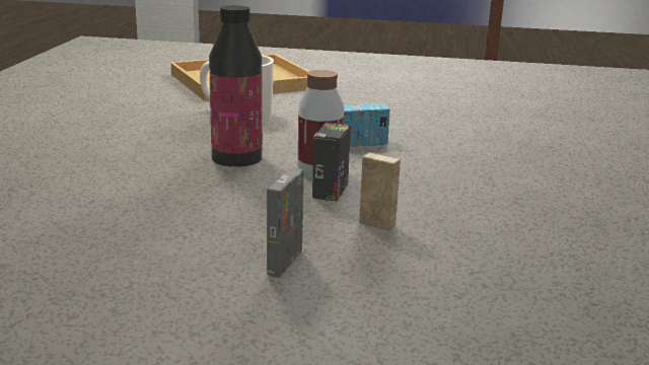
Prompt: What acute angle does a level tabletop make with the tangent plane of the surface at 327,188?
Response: 90°

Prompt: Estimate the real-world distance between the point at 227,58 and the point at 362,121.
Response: 18.1 cm

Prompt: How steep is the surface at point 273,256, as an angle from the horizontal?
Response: 90°

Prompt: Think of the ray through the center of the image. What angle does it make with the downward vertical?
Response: 68°

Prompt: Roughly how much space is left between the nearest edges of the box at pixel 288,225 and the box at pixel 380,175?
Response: 7.6 cm

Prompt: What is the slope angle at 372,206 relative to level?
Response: 90°

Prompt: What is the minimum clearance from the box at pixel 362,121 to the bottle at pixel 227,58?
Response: 9.0 cm

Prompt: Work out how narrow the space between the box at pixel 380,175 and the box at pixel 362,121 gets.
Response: 19.0 cm

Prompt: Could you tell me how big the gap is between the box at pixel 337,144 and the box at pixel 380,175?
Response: 4.3 cm

